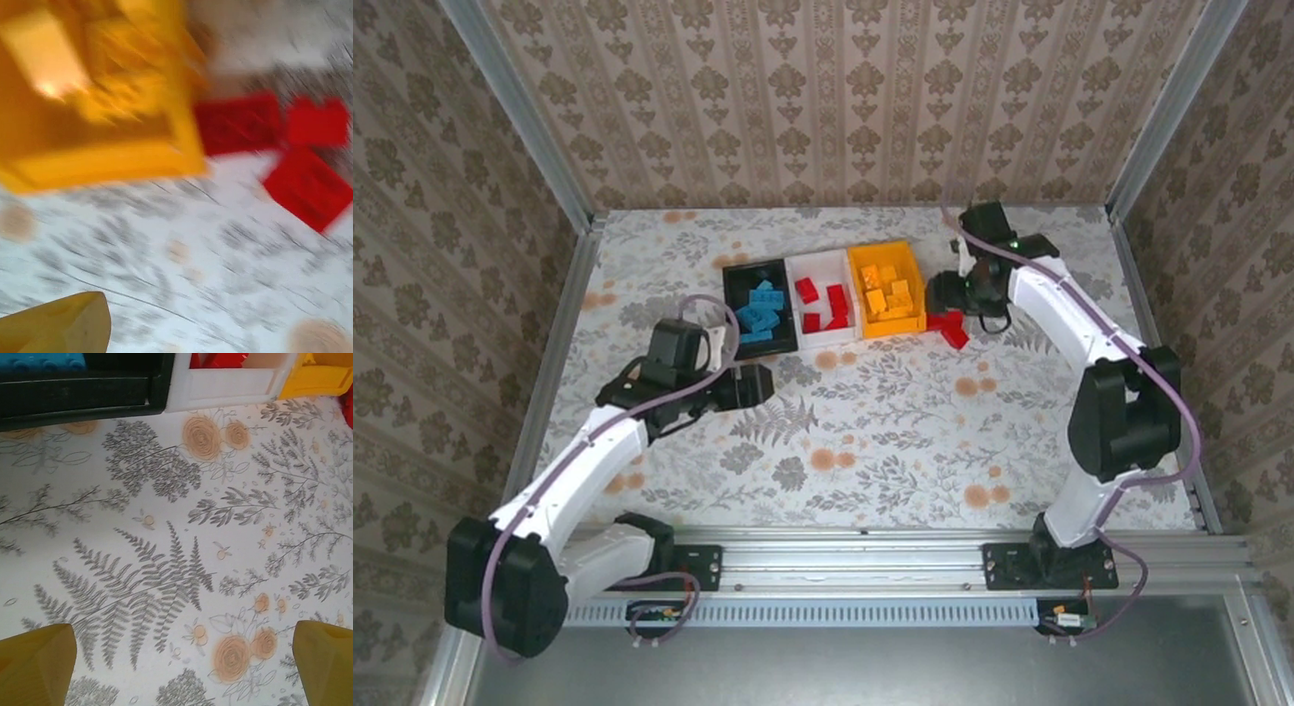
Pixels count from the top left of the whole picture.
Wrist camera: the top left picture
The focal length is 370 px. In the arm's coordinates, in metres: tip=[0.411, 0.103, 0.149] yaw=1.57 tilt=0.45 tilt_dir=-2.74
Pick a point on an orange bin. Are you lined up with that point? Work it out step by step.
Orange bin: at (68, 131)
Where the gripper would land: (270, 220)
Error right in the image ≈ -0.127 m
Error up in the image ≈ 0.057 m
Image right, in the arm's axes = (cos(yaw), sin(yaw)) = (cos(1.57), sin(1.57)) = (0.001, 1.000)
Image up, in the arm's axes = (-sin(yaw), cos(yaw)) = (-1.000, 0.001)
Move = error right × image right + error up × image up = -0.127 × (0.001, 1.000) + 0.057 × (-1.000, 0.001) = (-0.057, -0.127) m
Goal = tip + move = (0.411, 0.103) + (-0.057, -0.127) = (0.354, -0.024) m
Distance to move = √((-0.057)² + (-0.127)²) = 0.139 m
Lined up (within 0.02 m)? 0.139 ≥ 0.02, so no
